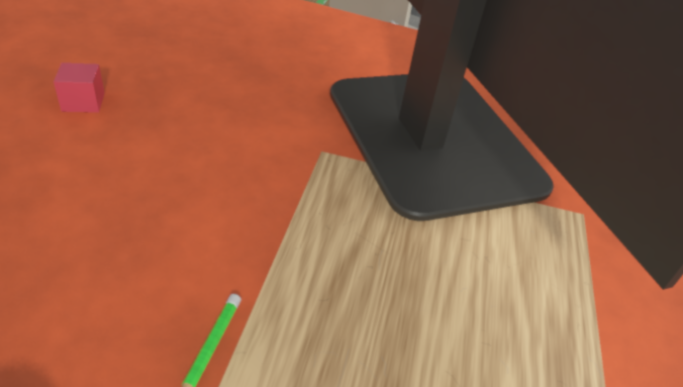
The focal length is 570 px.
Say how far the monitor at (590, 91) is from the block at (79, 87). 17.2 inches
Pick the nearer of the monitor at (590, 91) and the block at (79, 87). The monitor
camera to the pencil at (209, 346) distance pls 14.8 inches
By what amount is point (235, 292) deeper than point (662, 283)? 3.5 inches
which one closer to camera, point (574, 304) or point (578, 122)? Point (578, 122)
Please tell me the depth of point (650, 291) as seen from the camera. 18.4 inches
What depth does the camera see point (648, 71) at? 12.7 inches
